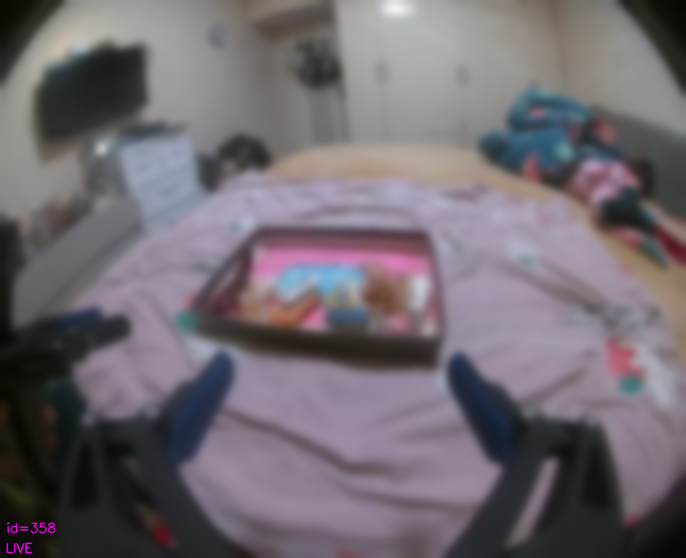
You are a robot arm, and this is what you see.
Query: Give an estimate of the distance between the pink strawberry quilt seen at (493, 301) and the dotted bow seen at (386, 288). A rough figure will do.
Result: 6 inches.
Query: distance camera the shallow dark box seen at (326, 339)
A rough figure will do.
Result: 10 inches.
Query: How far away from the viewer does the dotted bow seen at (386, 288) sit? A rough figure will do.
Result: 12 inches.
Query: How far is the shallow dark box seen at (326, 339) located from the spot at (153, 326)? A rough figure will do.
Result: 10 inches.
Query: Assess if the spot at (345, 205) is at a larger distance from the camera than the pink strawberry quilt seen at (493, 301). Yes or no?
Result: Yes.
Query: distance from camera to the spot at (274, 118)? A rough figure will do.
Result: 109 inches.
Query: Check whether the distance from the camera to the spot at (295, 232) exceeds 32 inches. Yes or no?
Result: No.
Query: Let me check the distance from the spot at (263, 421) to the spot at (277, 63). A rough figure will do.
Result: 149 inches.
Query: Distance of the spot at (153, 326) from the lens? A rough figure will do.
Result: 12 inches.
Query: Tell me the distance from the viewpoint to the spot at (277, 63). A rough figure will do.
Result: 96 inches.
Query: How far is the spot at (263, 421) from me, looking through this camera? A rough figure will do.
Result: 8 inches.
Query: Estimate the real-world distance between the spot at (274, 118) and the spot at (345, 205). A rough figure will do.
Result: 119 inches.
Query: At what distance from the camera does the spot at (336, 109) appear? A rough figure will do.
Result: 108 inches.
